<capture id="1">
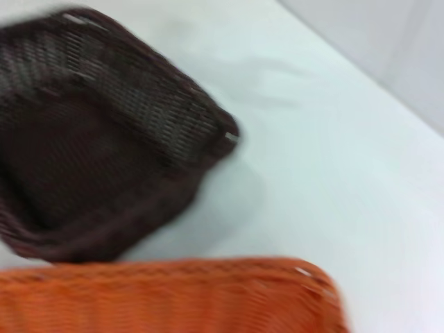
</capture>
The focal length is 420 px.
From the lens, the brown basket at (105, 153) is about 44.0 centimetres away.
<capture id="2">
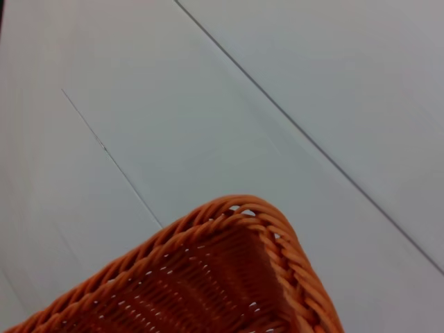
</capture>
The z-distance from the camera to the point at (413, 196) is 37.1 centimetres.
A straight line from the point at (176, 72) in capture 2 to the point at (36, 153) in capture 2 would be 33.6 centimetres long.
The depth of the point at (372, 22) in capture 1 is 53.9 centimetres.
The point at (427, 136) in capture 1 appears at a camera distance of 50.0 centimetres.
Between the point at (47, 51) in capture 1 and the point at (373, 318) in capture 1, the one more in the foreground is the point at (373, 318) in capture 1.
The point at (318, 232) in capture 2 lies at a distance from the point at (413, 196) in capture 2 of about 9.5 centimetres.
